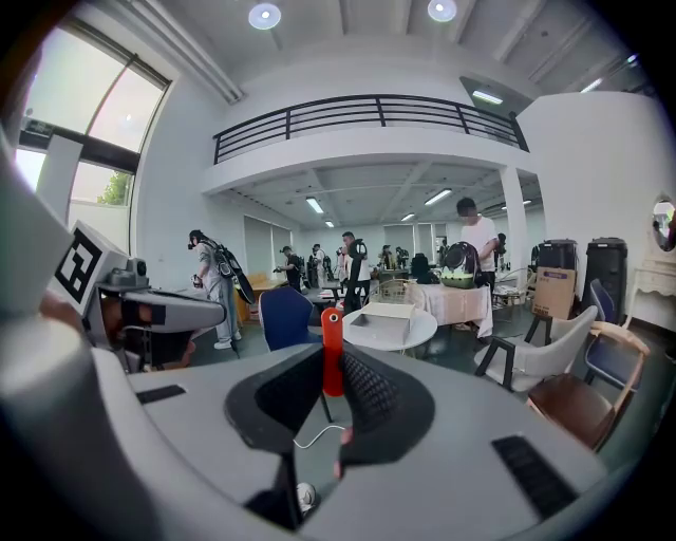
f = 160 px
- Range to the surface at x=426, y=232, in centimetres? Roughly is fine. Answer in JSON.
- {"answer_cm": 486}
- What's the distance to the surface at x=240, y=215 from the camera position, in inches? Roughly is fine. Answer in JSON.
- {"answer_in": 129}
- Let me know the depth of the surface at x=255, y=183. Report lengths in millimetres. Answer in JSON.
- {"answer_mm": 2798}
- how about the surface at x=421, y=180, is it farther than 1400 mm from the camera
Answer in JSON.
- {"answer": true}
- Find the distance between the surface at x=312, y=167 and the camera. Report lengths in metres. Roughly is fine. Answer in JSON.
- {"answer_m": 2.09}
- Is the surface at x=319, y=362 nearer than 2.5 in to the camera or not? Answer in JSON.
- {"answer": false}
